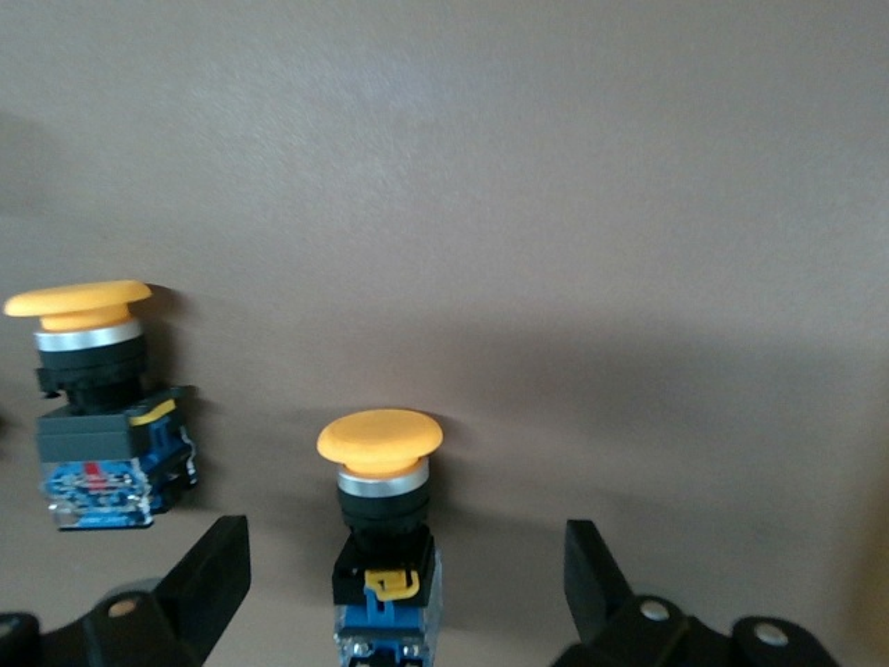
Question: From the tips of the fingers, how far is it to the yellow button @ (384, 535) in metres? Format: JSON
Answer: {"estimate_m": 0.009}

